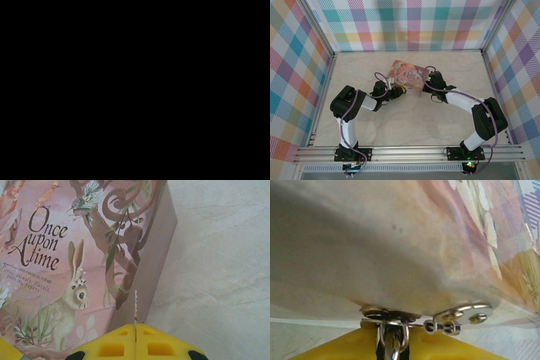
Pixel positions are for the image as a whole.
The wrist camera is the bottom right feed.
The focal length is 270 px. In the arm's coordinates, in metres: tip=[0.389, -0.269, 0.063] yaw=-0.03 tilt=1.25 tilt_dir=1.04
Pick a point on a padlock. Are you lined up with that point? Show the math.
Padlock: at (391, 341)
Going straight down, the gripper lands at: (392, 340)
Gap right in the picture ≈ -0.014 m
Gap up in the picture ≈ -0.003 m
Picture right, in the arm's axes = (cos(yaw), sin(yaw)) = (cos(-0.03), sin(-0.03)) = (1.000, -0.030)
Picture up, in the arm's axes = (-sin(yaw), cos(yaw)) = (0.030, 1.000)
Move = gap right · picture right + gap up · picture up = -0.014 · (1.000, -0.030) + (-0.003) · (0.030, 1.000) = (-0.014, -0.003) m
New position = tip + move = (0.389, -0.269) + (-0.014, -0.003) = (0.375, -0.272) m
Distance to move = √((-0.014)² + (-0.003)²) = 0.014 m
Lined up (within 0.02 m)? 0.014 < 0.02, so yes
